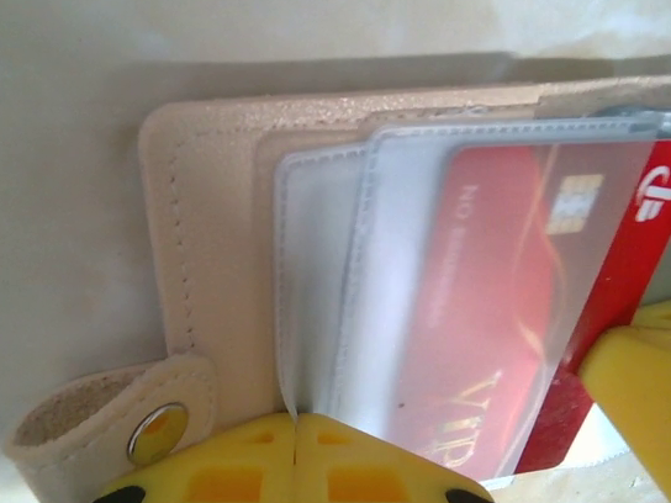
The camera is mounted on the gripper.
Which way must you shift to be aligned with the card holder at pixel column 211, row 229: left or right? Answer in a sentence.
In this image, the card holder at pixel column 211, row 229 sits on the gripper's left.
